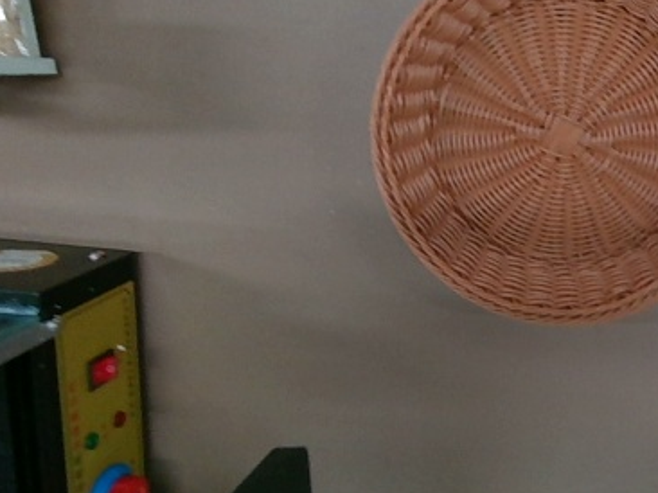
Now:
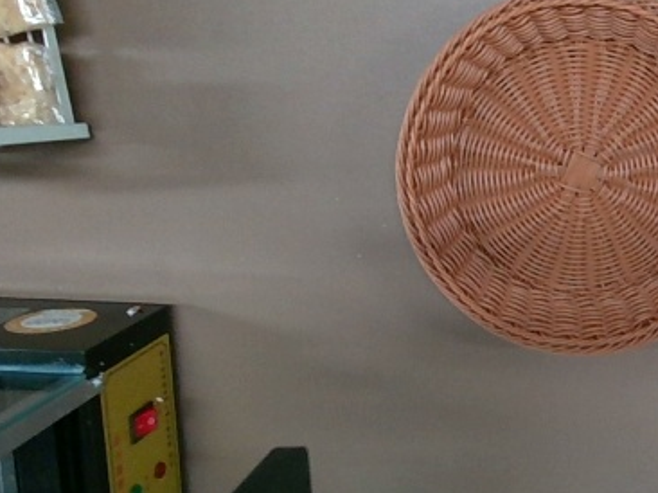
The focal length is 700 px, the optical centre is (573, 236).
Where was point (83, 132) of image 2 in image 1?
[50, 67]
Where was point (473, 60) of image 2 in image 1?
[456, 13]
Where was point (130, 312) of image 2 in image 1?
[93, 256]
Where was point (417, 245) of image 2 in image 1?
[391, 203]
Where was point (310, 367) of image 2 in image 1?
[278, 324]
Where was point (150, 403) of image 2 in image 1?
[110, 351]
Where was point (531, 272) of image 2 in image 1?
[507, 238]
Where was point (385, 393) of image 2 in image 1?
[354, 353]
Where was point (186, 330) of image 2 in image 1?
[152, 278]
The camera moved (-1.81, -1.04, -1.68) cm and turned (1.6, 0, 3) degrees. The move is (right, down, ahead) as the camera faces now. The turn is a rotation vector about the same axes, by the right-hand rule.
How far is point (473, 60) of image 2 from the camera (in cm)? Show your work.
Same point in image 1: (456, 13)
Lens distortion: small
Corrected for the turn = (456, 13) rotated by (-1.6, 0, -3) degrees = (446, 41)
Shift in x = 446 − 473 = -27 px
Pixels from centre = 446 − 573 = -127 px
Depth = (focal length × move right − pixels from centre × move ahead) ÷ shift = (700 × (-1.81) − (-127) × (-1.68)) ÷ (-27) = (-1267 − 213.36) ÷ (-27) = -1480.36 ÷ (-27) = 54.8 cm
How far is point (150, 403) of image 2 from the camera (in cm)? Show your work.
Same point in image 1: (110, 351)
Lens distortion: small
Corrected for the turn = (110, 351) rotated by (-1.6, 0, -3) degrees = (115, 395)
Shift in x = 115 − 150 = -35 px
Pixels from centre = 115 − 573 = -458 px
Depth = (focal length × move right − pixels from centre × move ahead) ÷ shift = (700 × (-1.81) − (-458) × (-1.68)) ÷ (-35) = (-1267 − 769.44) ÷ (-35) = -2036.44 ÷ (-35) = 58.2 cm
